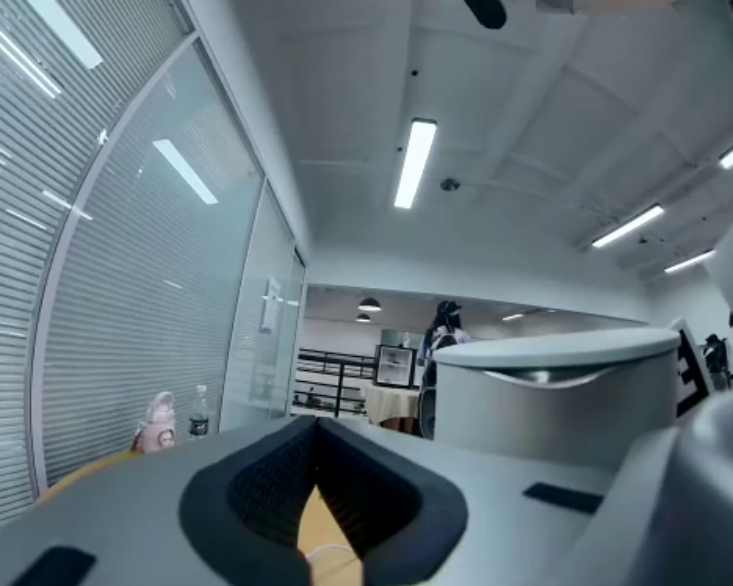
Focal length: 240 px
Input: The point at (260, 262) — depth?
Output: 1.69 meters
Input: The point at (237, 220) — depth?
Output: 1.26 meters
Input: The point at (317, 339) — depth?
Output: 5.60 meters
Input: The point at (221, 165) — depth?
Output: 1.01 meters
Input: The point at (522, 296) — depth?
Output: 3.89 meters
